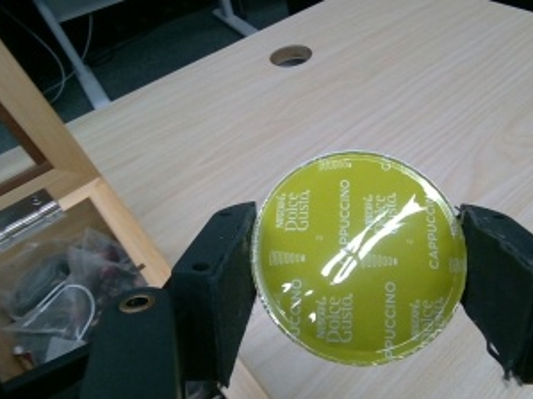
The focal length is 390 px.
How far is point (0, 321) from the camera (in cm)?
18.5
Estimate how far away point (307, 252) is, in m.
0.086
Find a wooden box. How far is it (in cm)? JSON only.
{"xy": [47, 166], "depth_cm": 21.6}
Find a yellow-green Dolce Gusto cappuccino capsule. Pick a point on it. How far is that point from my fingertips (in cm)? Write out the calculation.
Where the fingertips would meet: at (357, 239), depth ≈ 11.4 cm
Yellow-green Dolce Gusto cappuccino capsule: at (359, 248), depth ≈ 8.5 cm
Forward = object depth − fingertip depth = 8.5 − 11.4 = -2.9 cm
Right of the fingertips ≈ -0.2 cm
Down from the fingertips ≈ 0.0 cm
Straight-line distance = √(forward² + right² + down²) = √((-2.9)² + (-0.2)² + 0.0²) = 2.9 cm
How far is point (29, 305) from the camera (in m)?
0.193
